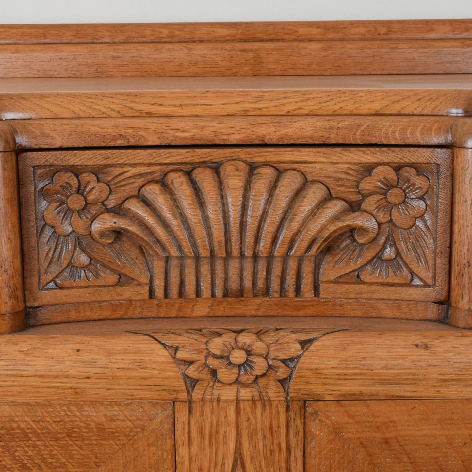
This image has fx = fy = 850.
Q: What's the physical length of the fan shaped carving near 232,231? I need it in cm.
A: 25.5
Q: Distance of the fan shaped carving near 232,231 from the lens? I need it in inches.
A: 29.7
